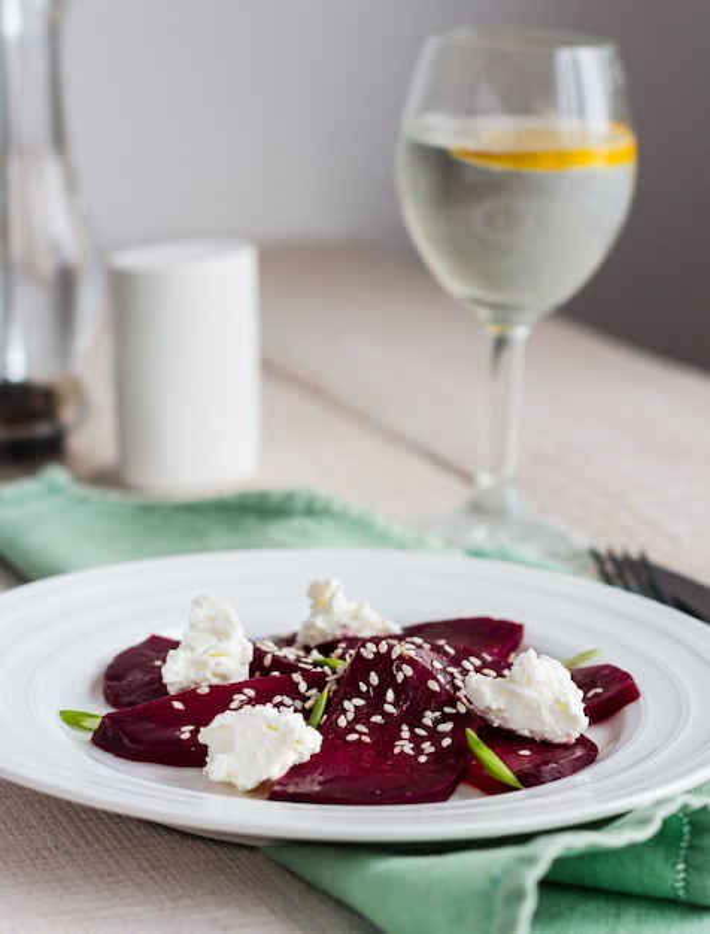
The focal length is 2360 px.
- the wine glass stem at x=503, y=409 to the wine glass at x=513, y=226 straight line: 8.3 cm
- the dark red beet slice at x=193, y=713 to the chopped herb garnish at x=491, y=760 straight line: 8.4 cm
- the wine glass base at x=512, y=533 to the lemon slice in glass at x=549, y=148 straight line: 14.6 cm
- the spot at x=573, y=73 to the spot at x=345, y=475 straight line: 21.1 cm
